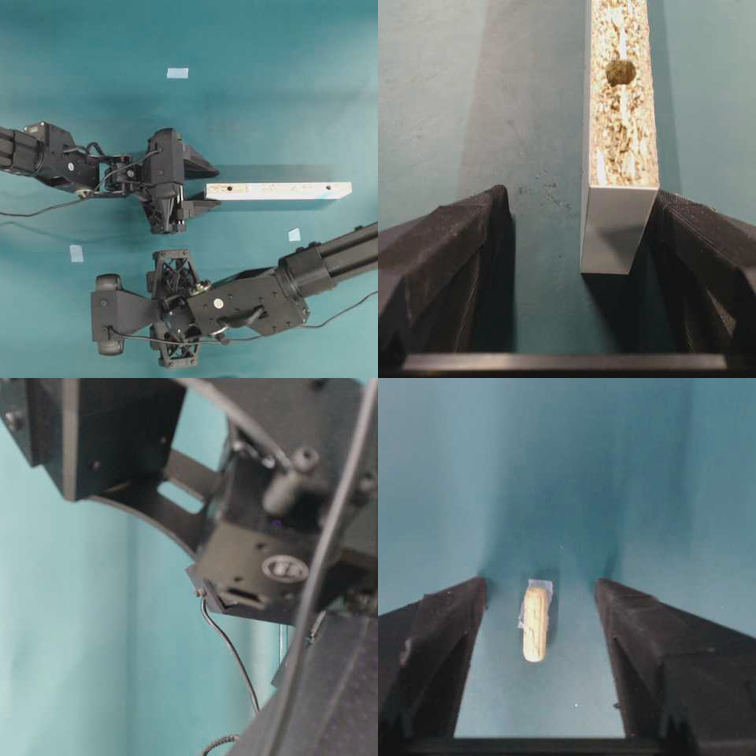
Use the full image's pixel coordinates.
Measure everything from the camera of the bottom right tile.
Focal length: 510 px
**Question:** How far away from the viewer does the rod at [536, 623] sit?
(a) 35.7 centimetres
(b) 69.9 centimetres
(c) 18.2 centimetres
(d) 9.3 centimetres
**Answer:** c

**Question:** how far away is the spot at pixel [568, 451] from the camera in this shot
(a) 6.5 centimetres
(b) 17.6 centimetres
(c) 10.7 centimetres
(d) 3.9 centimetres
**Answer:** b

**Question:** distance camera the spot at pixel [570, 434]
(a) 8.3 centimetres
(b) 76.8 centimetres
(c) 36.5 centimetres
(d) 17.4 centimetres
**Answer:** d

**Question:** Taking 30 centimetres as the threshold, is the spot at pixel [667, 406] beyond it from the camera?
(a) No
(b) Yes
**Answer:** a

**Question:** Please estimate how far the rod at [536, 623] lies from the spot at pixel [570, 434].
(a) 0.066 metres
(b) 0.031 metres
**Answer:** a

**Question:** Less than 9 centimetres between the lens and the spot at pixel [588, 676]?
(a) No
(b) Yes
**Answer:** a

